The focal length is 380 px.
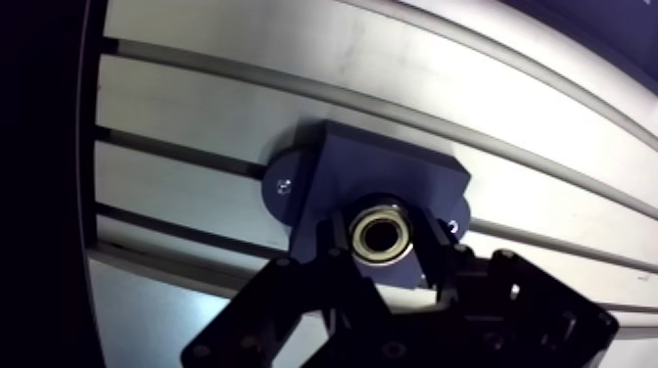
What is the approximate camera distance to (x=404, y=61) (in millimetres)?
172

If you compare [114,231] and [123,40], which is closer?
[123,40]

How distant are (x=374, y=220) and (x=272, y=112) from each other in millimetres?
72

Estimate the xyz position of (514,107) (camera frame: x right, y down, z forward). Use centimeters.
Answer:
(10.9, -4.4, 18.2)

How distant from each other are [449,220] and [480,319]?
4.63 inches

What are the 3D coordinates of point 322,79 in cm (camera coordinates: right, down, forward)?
(0.4, -5.2, 17.6)

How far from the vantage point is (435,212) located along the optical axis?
18.2 centimetres

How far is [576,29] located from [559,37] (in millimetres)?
12

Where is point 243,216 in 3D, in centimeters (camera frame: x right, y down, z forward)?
(-4.0, 1.6, 20.9)

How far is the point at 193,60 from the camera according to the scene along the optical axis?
0.175m

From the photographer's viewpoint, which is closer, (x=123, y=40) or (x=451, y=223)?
(x=123, y=40)

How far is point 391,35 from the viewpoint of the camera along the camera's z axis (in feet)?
0.547

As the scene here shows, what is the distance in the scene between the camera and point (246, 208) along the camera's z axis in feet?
0.680

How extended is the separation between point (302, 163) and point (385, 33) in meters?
0.076

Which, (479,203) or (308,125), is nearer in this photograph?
(308,125)

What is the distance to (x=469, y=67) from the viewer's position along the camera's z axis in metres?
0.173

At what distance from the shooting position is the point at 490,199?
0.680ft

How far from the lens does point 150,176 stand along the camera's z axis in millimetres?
197

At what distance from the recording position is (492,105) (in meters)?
0.182

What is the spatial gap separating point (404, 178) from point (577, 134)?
0.404 feet

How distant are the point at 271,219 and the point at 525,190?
0.506 feet
